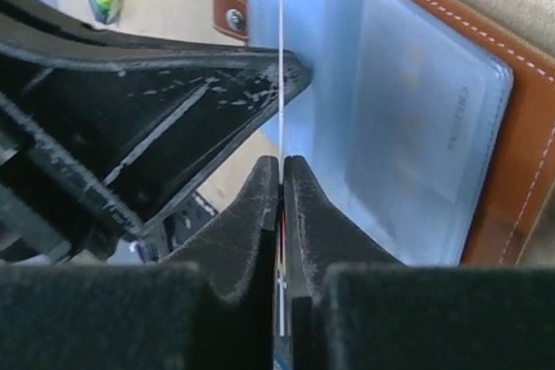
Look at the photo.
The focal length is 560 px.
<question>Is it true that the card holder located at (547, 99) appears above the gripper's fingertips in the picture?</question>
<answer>Yes.</answer>
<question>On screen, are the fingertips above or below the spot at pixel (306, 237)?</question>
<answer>In the picture, the fingertips are above the spot at pixel (306, 237).</answer>
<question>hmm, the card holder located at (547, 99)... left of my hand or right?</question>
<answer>Confirmed: right.</answer>
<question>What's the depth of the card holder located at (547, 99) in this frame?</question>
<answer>4.6 inches.</answer>
